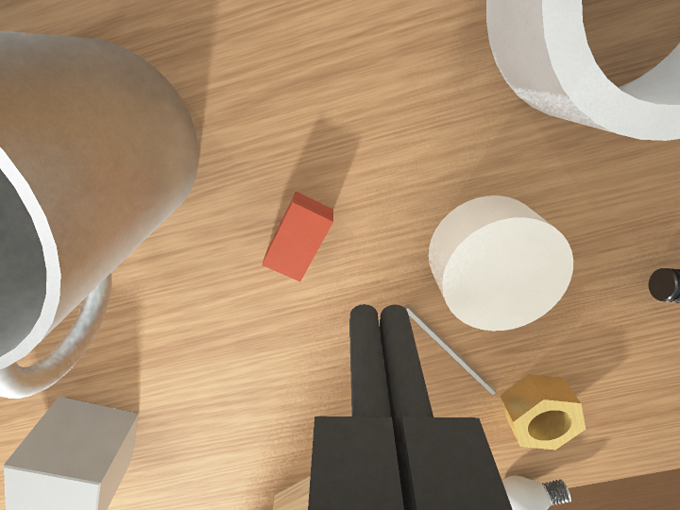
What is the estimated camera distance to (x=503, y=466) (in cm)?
28.0

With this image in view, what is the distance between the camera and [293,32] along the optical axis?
0.162 meters

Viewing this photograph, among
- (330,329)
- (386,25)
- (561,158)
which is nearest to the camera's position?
(386,25)

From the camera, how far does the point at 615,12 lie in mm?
160

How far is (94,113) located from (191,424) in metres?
0.209

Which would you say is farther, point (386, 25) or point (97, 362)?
point (97, 362)

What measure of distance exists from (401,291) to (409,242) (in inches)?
1.14

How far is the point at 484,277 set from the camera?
179mm

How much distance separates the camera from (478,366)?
24.0cm

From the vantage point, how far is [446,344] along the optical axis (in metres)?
0.227

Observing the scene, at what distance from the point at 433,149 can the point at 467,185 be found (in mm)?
25

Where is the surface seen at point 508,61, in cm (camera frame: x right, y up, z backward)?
(6.5, 7.4, -15.4)

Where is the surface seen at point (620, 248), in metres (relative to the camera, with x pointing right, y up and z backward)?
(0.143, 0.003, -0.207)

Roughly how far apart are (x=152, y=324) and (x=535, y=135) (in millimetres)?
217

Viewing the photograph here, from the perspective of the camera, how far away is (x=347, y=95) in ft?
0.566

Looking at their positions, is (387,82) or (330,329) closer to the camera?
(387,82)

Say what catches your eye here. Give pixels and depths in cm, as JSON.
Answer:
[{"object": "bulb", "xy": [535, 493], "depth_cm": 26.5}, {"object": "mug", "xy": [78, 187], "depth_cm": 9.7}, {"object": "block", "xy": [298, 236], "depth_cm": 18.3}, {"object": "cap", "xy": [499, 263], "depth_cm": 17.6}, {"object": "nut", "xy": [540, 399], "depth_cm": 22.6}]

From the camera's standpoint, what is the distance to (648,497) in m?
1.699
